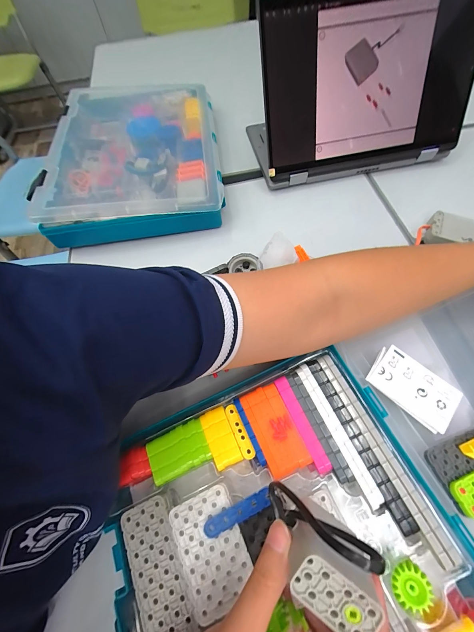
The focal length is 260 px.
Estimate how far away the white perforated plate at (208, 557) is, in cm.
20.4
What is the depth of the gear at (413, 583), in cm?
18.7
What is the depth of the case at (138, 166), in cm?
46.3
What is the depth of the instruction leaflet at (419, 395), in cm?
25.0
